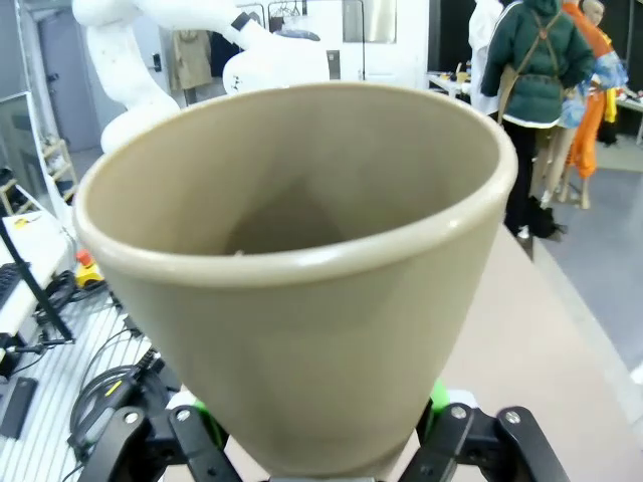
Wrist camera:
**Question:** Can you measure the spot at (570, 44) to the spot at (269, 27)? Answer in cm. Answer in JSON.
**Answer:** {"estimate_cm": 296.5}

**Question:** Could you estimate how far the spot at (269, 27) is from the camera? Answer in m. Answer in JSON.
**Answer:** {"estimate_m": 3.279}

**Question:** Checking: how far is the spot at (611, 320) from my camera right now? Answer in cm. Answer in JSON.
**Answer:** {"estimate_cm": 152.1}

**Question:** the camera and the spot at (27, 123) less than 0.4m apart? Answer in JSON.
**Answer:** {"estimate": false}

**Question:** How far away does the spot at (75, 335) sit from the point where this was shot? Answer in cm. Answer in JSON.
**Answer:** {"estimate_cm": 68.2}

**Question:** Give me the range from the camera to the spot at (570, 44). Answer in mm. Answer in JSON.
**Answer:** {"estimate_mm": 1337}

